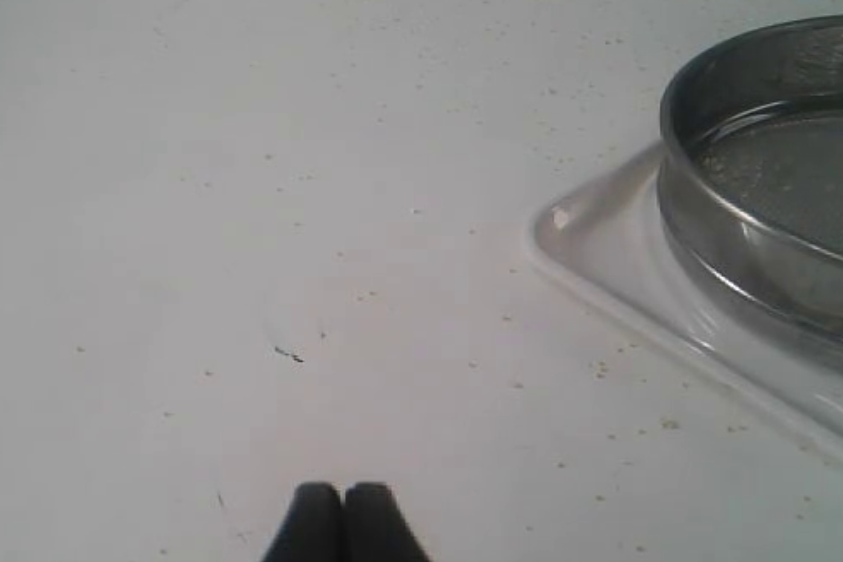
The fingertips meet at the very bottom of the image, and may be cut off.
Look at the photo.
**Question:** Say how far the tool tip is from the sieve near [770, 118]. Use a full sentence.
**Answer:** The gap from the gripper tips to the sieve near [770, 118] is around 0.375 meters.

